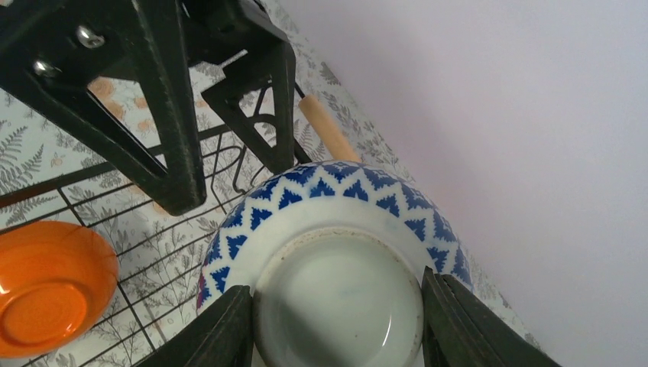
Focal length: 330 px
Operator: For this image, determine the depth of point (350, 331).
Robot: 90 mm
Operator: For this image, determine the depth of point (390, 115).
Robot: 579 mm
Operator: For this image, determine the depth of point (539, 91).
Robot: 397 mm
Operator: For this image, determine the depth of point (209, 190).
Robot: 437 mm
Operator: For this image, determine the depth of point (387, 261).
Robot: 91 mm
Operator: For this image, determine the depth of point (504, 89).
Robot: 424 mm
